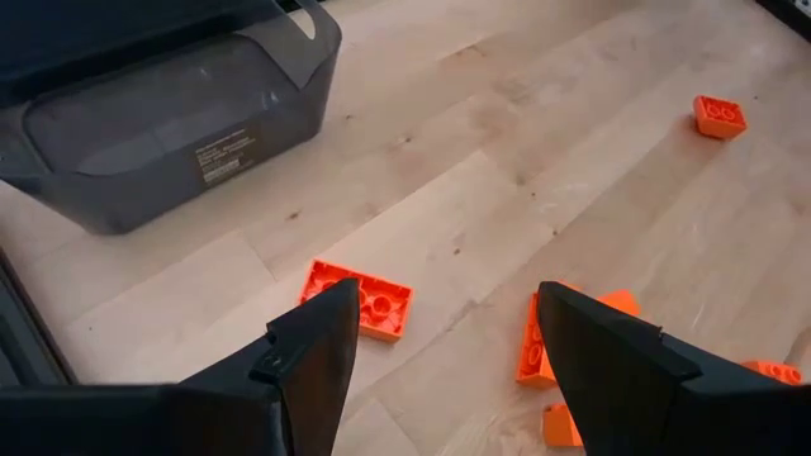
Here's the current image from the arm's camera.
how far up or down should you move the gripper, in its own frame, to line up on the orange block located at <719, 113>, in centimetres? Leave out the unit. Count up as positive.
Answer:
2.9
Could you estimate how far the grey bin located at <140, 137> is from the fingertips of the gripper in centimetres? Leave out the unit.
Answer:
28.6
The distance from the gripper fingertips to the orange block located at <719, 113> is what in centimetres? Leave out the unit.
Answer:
43.9
